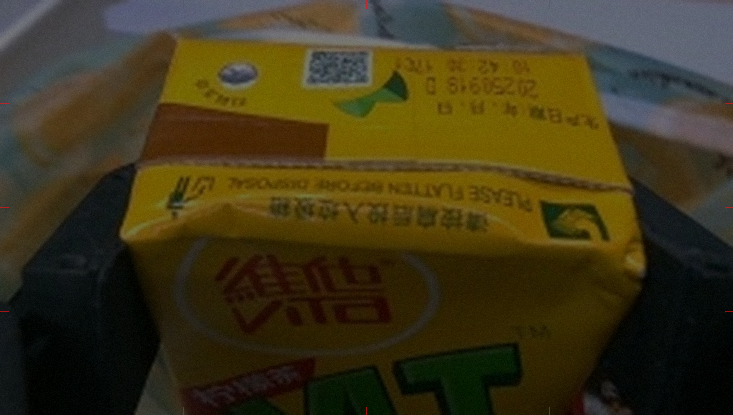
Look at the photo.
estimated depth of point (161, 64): 16.1 centimetres
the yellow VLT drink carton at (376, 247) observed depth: 7.2 centimetres
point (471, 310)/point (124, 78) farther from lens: Point (124, 78)
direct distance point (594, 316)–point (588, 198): 1.5 centimetres
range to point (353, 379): 8.9 centimetres
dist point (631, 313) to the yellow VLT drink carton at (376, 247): 3.4 centimetres
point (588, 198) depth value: 7.7 centimetres
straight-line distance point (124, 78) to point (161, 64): 1.1 centimetres
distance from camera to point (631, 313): 8.2 centimetres
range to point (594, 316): 8.0 centimetres
